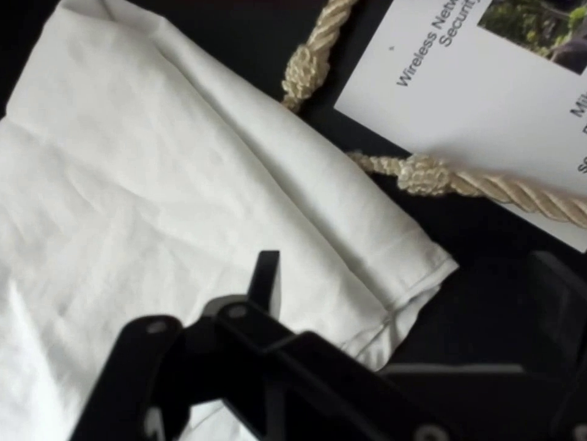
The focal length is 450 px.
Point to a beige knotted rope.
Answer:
[562, 205]

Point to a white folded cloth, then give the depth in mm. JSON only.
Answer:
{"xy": [134, 184], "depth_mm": 231}

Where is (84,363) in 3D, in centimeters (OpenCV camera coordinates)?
(-10.6, 7.3, 23.3)

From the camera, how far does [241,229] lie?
21.1 centimetres

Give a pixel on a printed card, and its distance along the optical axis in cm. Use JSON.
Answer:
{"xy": [507, 122], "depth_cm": 19.1}

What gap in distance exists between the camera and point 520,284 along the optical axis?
0.628 ft

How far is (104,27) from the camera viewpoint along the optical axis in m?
0.230

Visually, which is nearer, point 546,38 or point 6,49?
point 546,38

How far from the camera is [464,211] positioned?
19.8cm

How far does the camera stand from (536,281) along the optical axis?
0.482ft

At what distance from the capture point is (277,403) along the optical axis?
9.7cm

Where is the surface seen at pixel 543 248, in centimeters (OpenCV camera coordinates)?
(10.8, 1.2, 18.8)

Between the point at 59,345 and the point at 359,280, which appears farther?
the point at 59,345

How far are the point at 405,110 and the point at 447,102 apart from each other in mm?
19

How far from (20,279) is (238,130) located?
14.3 centimetres

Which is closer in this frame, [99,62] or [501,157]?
[501,157]

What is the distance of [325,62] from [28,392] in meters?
0.227

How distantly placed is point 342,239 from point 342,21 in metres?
0.102

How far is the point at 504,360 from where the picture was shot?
195 millimetres

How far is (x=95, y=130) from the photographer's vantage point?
0.234m
